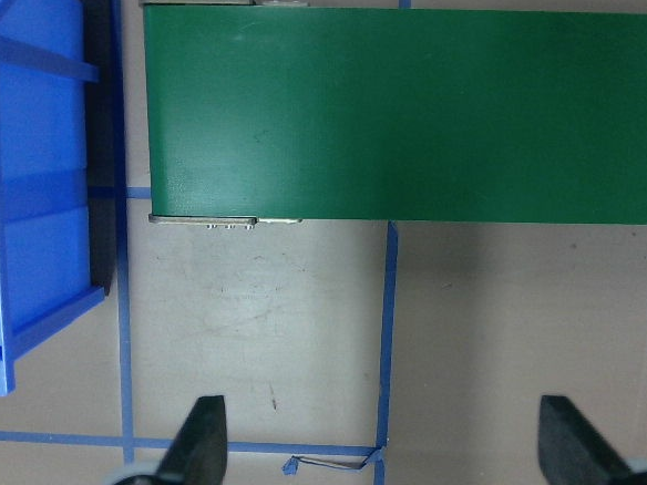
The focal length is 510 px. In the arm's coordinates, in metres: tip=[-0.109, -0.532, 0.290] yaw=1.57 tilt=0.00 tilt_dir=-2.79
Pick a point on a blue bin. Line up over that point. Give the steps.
Blue bin: pixel (40, 280)
Where the gripper would land: (364, 249)
Gap right in the image ≈ -0.242 m
Gap up in the image ≈ -0.006 m
Image right, in the arm's axes = (cos(yaw), sin(yaw)) = (cos(1.57), sin(1.57)) = (0.001, 1.000)
Image up, in the arm's axes = (-sin(yaw), cos(yaw)) = (-1.000, 0.001)
Move = gap right × image right + gap up × image up = -0.242 × (0.001, 1.000) + (-0.006) × (-1.000, 0.001) = (0.006, -0.242) m
New position = tip + move = (-0.109, -0.532) + (0.006, -0.242) = (-0.103, -0.774) m
Length of the move = √(0.006² + (-0.242)²) = 0.242 m
Lined up before moving (within 0.02 m)? 0.242 ≥ 0.02, so no
